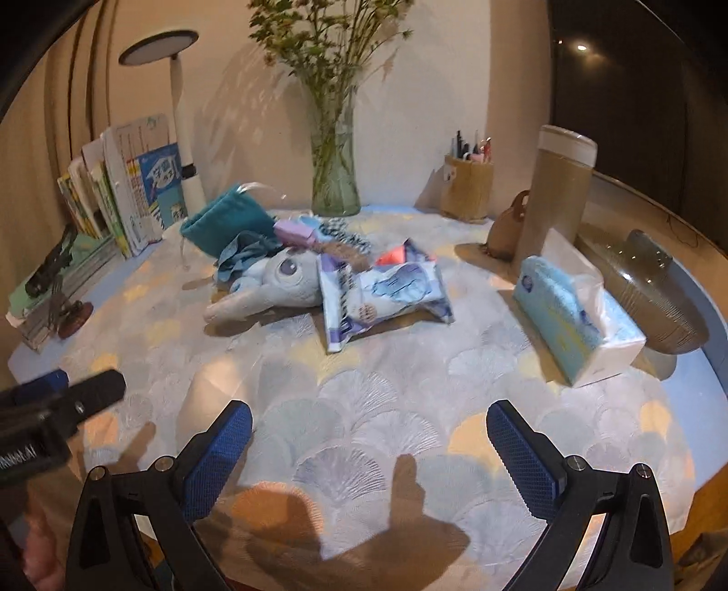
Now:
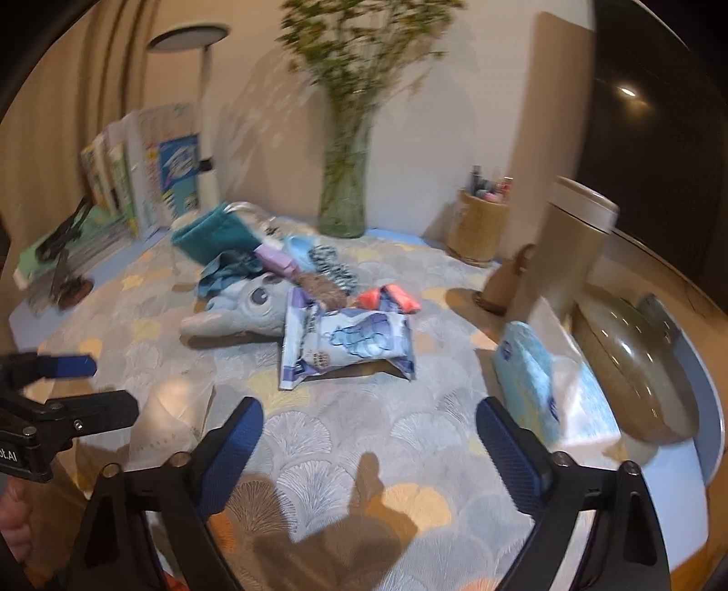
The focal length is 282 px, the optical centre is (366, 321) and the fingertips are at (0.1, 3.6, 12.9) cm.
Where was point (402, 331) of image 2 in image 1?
[436, 275]
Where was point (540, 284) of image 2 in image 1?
[543, 222]
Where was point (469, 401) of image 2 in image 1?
[507, 332]
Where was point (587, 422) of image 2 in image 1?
[618, 327]
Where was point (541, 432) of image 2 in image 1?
[581, 341]
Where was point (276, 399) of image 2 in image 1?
[325, 364]
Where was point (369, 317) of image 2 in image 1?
[401, 269]
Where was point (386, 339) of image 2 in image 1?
[424, 284]
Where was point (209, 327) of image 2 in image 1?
[240, 305]
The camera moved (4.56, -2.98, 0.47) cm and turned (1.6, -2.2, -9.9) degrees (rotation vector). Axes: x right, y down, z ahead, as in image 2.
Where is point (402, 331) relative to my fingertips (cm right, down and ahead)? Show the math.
In image 1: (436, 275)
Lens distortion: small
Without the rotation = (436, 275) rotated by (-1.6, 2.2, 9.9) degrees = (454, 296)
Disparity in x = 454 - 402 = 52 px
Pixels from centre = 454 - 366 = 88 px
Depth = (focal length * move right - pixels from centre * move ahead) / disparity = (282 * 4.56 - 88 * 0.47) / 52 = (1285.92 - 41.36) / 52 = 1244.56 / 52 = 23.9 cm
Right of the camera = (x - centre x) * depth / focal length = (402 - 366) * 23.9 / 282 = 3.1 cm
Down from the camera = (y - centre y) * depth / focal length = (331 - 321) * 23.9 / 282 = 0.8 cm
Offset = (right, down, depth) - fingertips = (3.1, 0.8, 23.9) - (0.1, 3.6, 12.9) = (3.0, -2.8, 11.0) cm
Between the fingers? no
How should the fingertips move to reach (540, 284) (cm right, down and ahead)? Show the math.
In image 1: (543, 222)
Lens distortion: too large to triangulate
Depth by eye ≈ 23.4 cm
Right of the camera ≈ 16.8 cm
Down from the camera ≈ -3.6 cm
Offset = (right, down, depth) - fingertips = (16.8, -3.6, 23.4) - (0.1, 3.6, 12.9) = (16.7, -7.2, 10.5) cm
Between the fingers? no
